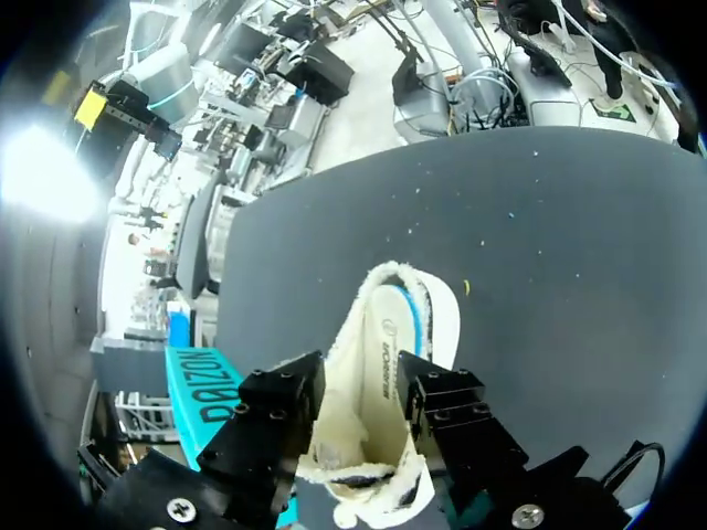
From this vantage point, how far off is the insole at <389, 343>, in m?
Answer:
0.154 meters.
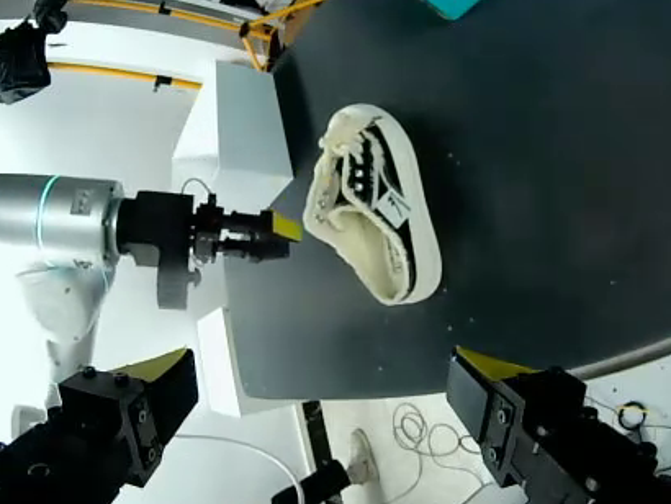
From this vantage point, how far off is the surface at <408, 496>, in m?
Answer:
1.295 meters.
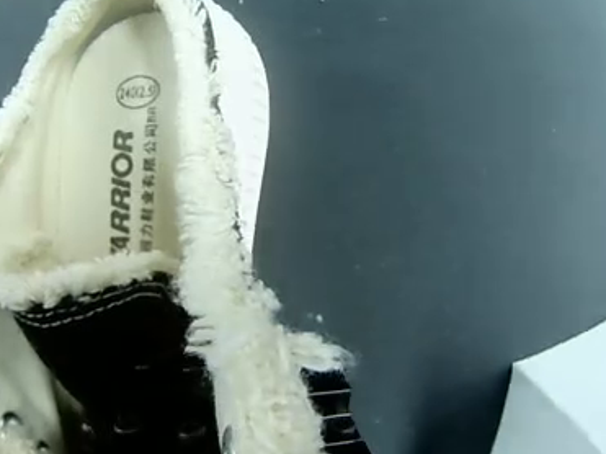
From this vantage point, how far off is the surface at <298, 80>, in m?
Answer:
0.182 meters.
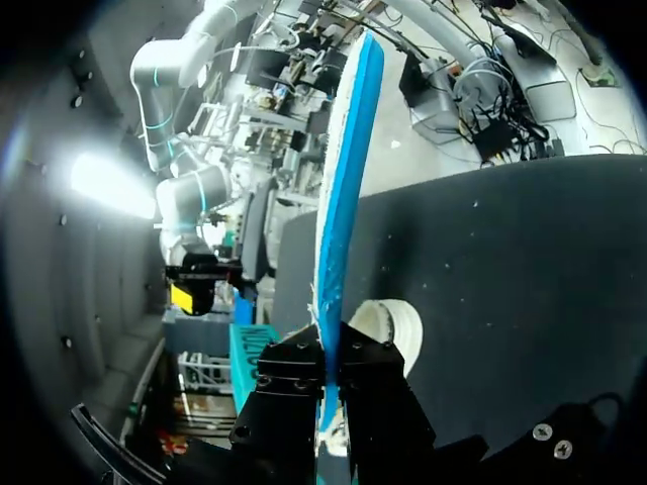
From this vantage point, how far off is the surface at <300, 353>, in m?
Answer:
0.080 meters.
